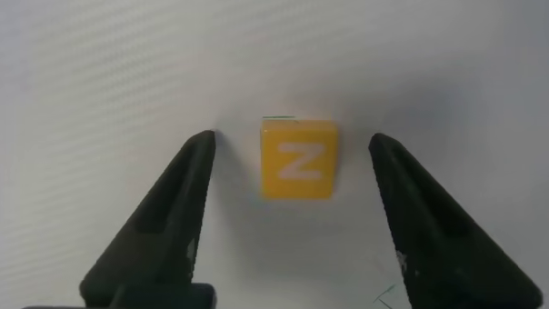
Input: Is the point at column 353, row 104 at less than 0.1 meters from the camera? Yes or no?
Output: no
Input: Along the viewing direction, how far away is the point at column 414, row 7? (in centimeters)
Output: 10.9
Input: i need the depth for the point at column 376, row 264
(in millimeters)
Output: 152
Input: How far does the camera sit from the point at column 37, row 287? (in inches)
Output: 6.0
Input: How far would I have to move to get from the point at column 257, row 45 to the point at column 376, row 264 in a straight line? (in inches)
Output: 4.8
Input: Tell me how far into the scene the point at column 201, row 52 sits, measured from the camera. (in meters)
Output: 0.113
